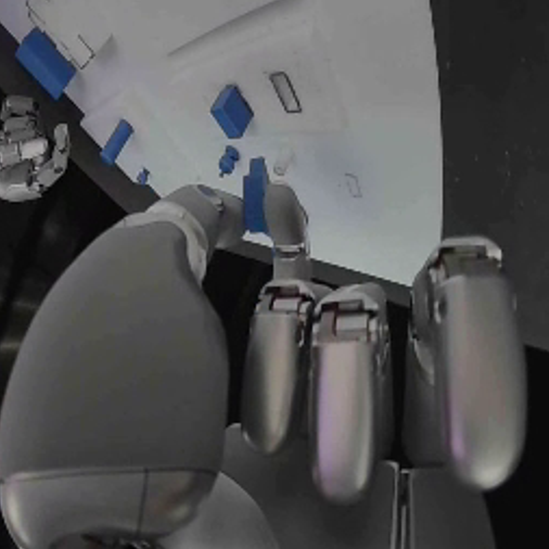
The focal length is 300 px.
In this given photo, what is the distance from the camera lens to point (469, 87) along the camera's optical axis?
110mm

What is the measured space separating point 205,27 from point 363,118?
9.5 cm

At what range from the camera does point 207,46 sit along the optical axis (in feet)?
0.498

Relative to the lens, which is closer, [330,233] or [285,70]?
[285,70]

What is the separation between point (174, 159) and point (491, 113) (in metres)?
0.272

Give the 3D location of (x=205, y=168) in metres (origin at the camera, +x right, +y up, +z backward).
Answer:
(-0.067, 0.083, -0.273)

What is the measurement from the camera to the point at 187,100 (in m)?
0.196

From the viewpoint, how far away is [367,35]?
0.367 feet

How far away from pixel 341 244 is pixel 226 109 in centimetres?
15.5

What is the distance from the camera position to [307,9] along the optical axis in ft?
0.369

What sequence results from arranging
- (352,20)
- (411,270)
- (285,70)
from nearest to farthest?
1. (352,20)
2. (285,70)
3. (411,270)

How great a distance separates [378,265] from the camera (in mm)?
270

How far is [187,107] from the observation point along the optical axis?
0.664ft

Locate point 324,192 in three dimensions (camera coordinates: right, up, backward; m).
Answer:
(0.039, 0.050, -0.222)

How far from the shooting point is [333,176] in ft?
0.666

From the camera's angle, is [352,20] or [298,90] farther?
[298,90]

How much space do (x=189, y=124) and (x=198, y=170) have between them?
0.204 ft

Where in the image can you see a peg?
[252, 196]
